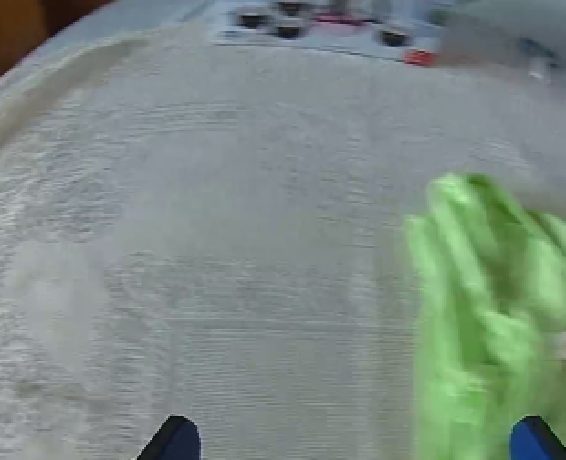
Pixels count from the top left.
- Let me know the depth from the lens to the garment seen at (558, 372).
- 160 mm.
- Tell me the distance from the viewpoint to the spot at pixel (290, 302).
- 191 mm.
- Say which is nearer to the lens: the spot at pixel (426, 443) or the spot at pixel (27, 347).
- The spot at pixel (426, 443).
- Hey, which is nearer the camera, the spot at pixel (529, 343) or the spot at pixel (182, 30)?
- The spot at pixel (529, 343).
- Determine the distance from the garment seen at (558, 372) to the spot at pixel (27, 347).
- 291 mm.
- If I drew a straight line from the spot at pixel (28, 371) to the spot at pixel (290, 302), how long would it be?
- 149 mm.
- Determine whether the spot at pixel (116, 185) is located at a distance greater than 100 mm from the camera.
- Yes.
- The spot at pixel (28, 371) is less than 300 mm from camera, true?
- Yes.
